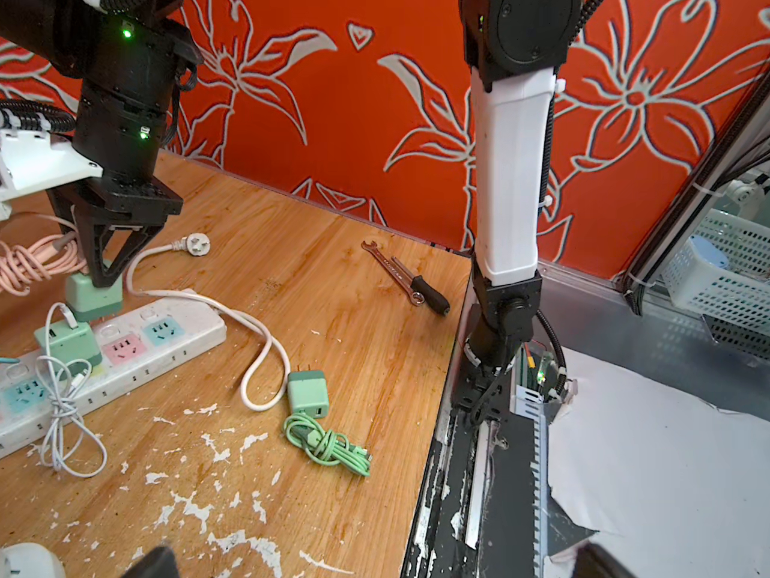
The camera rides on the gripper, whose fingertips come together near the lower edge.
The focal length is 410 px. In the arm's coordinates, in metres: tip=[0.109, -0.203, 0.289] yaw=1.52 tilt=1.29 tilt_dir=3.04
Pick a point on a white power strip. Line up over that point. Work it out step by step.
White power strip: pixel (190, 322)
Spot straight below the gripper: below the picture
Offset right in the picture ≈ -0.174 m
Offset up in the picture ≈ 0.322 m
Picture right, in the arm's axes = (cos(yaw), sin(yaw)) = (cos(1.52), sin(1.52)) = (0.051, 0.999)
Picture up, in the arm's axes = (-sin(yaw), cos(yaw)) = (-0.999, 0.051)
Move = offset right · picture right + offset up · picture up = -0.174 · (0.051, 0.999) + 0.322 · (-0.999, 0.051) = (-0.331, -0.157) m
New position = tip + move = (0.109, -0.203) + (-0.331, -0.157) = (-0.222, -0.360) m
Distance to move = √((-0.331)² + (-0.157)²) = 0.366 m
Lined up before moving (within 0.02 m)? 0.366 ≥ 0.02, so no
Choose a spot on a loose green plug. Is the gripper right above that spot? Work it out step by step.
Loose green plug: pixel (308, 391)
Spot straight below the gripper: below the picture
Offset right in the picture ≈ -0.029 m
Offset up in the picture ≈ 0.250 m
Picture right, in the arm's axes = (cos(yaw), sin(yaw)) = (cos(1.52), sin(1.52)) = (0.051, 0.999)
Picture up, in the arm's axes = (-sin(yaw), cos(yaw)) = (-0.999, 0.051)
Move = offset right · picture right + offset up · picture up = -0.029 · (0.051, 0.999) + 0.250 · (-0.999, 0.051) = (-0.251, -0.016) m
New position = tip + move = (0.109, -0.203) + (-0.251, -0.016) = (-0.142, -0.219) m
Distance to move = √((-0.251)² + (-0.016)²) = 0.252 m
Lined up (within 0.02 m)? 0.252 ≥ 0.02, so no
